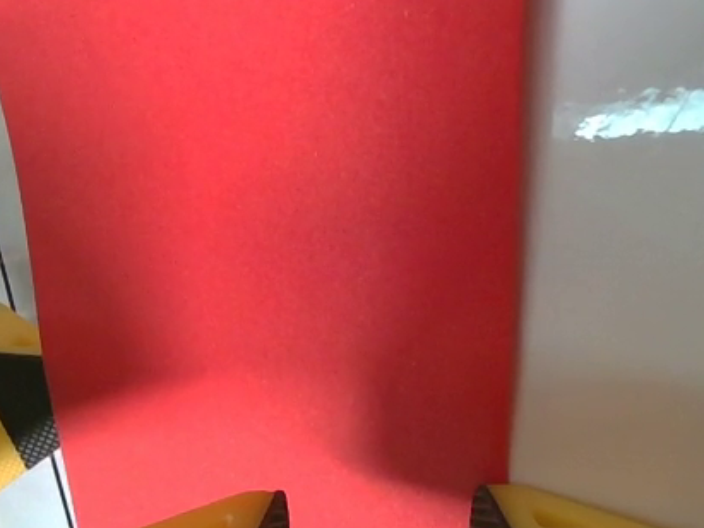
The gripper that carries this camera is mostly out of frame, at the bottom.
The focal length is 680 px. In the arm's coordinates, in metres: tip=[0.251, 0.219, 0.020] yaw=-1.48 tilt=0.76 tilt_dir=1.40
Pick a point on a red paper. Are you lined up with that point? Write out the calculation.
Red paper: at (256, 55)
Spot straight below the gripper: (424, 492)
Offset right in the picture ≈ -0.029 m
Offset up in the picture ≈ 0.062 m
Picture right, in the arm's axes = (cos(yaw), sin(yaw)) = (cos(-1.48), sin(-1.48)) = (0.091, -0.996)
Picture up, in the arm's axes = (-sin(yaw), cos(yaw)) = (0.996, 0.091)
Move = offset right × picture right + offset up × picture up = -0.029 × (0.091, -0.996) + 0.062 × (0.996, 0.091) = (0.059, 0.035) m
Goal = tip + move = (0.251, 0.219) + (0.059, 0.035) = (0.310, 0.254) m
Distance to move = √(0.059² + 0.035²) = 0.069 m
Lined up (within 0.02 m)? 0.069 ≥ 0.02, so no
